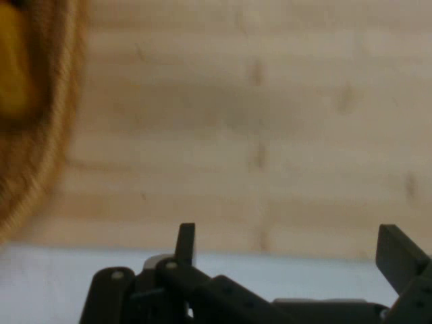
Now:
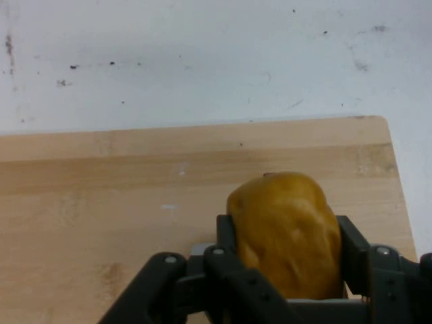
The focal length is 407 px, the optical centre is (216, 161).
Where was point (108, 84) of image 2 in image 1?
out of view
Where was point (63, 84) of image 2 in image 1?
out of view
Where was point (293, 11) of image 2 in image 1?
out of view
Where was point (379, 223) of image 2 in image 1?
out of view
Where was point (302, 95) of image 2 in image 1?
out of view
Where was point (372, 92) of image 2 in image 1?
out of view
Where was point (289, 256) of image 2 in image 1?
out of view
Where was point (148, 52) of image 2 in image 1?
out of view
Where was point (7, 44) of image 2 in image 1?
out of view
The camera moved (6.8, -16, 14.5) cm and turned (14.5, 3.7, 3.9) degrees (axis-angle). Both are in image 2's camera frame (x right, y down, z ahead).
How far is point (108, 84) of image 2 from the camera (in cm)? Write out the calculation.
Same point in image 1: out of view, so can't triangulate
Estimated depth ≈ 31.5 cm
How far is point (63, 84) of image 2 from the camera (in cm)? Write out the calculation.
Same point in image 1: out of view, so can't triangulate
Estimated depth ≈ 31.6 cm
